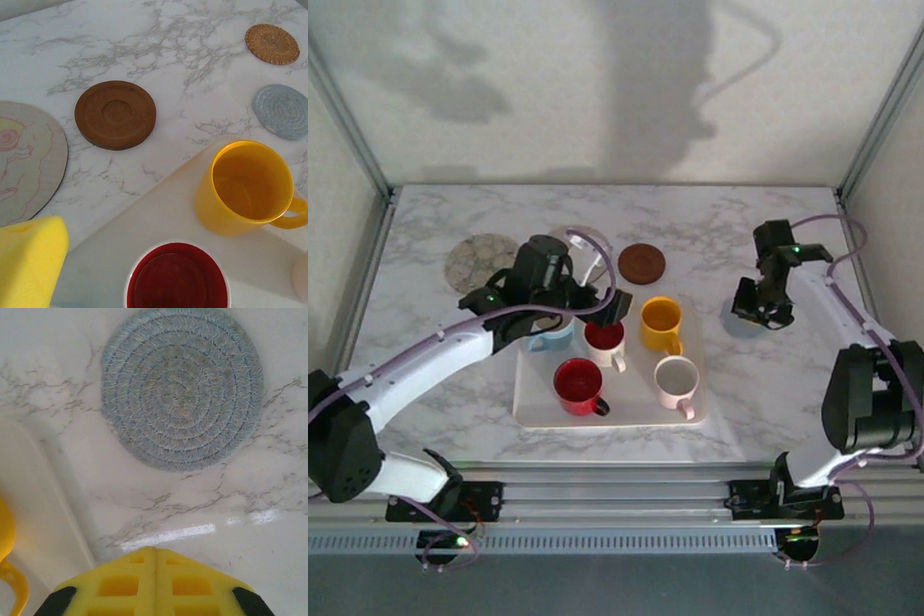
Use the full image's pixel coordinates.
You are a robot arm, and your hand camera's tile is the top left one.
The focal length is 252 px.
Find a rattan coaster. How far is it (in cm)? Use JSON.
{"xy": [272, 43], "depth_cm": 47.6}
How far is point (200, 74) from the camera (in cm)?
41.4
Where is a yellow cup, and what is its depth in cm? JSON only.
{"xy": [249, 186], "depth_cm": 31.0}
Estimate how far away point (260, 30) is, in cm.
48.8
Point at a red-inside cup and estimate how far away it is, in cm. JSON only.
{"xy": [177, 278], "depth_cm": 26.4}
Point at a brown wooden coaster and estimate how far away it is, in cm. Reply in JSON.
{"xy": [116, 113], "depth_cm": 34.7}
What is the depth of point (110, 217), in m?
0.290
